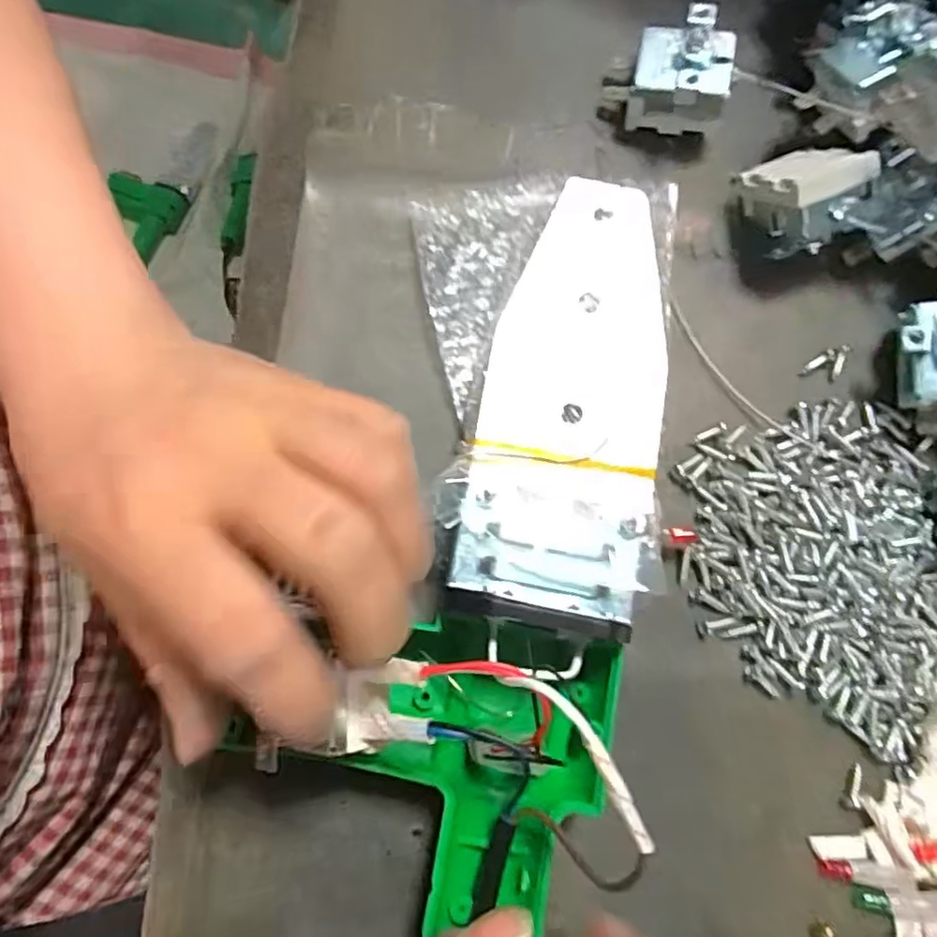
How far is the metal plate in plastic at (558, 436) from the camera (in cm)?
22.0
